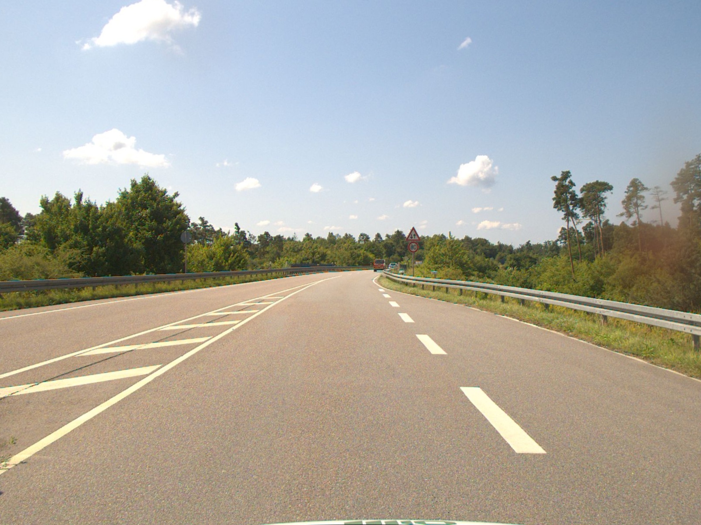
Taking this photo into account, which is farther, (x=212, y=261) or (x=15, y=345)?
(x=212, y=261)

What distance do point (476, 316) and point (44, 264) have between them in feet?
72.2

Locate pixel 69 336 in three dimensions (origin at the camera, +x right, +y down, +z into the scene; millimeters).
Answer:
(-5369, 1345, 13638)

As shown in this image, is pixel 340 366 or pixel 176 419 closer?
pixel 176 419

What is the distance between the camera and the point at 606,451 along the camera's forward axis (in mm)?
5792

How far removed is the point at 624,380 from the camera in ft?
30.6

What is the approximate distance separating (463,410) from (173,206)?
4041 centimetres

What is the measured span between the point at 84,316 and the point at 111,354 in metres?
6.91

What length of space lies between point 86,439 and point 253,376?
11.0 feet

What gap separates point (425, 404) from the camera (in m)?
7.59

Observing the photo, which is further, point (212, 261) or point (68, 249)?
point (212, 261)

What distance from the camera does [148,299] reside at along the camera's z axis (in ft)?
82.8

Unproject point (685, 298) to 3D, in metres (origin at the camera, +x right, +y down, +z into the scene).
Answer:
(22.90, 2.34, 48.03)

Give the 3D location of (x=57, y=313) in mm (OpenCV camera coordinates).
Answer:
(-7705, 1267, 18719)

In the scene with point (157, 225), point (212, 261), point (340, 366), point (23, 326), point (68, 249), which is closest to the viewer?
point (340, 366)

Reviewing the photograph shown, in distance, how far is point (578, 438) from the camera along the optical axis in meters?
6.23

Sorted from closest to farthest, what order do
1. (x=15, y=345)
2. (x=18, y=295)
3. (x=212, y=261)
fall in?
(x=15, y=345) → (x=18, y=295) → (x=212, y=261)

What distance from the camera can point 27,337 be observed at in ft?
43.8

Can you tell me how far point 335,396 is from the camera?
7.86 metres

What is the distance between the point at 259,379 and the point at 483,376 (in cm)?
295

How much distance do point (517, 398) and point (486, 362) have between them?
9.05ft

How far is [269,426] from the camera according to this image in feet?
21.6

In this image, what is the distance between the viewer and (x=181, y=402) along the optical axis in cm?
755
